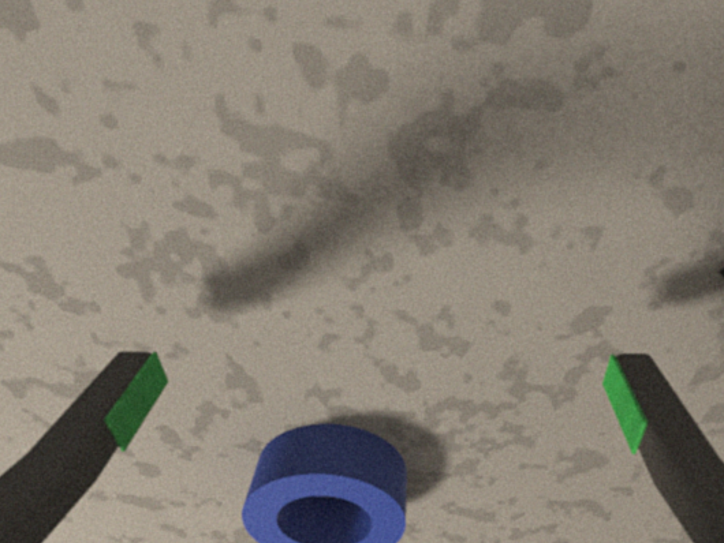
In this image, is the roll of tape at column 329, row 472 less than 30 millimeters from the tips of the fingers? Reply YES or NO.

NO.

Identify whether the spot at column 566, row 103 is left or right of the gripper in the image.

Right.

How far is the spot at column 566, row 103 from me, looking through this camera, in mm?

Around 104 millimeters.

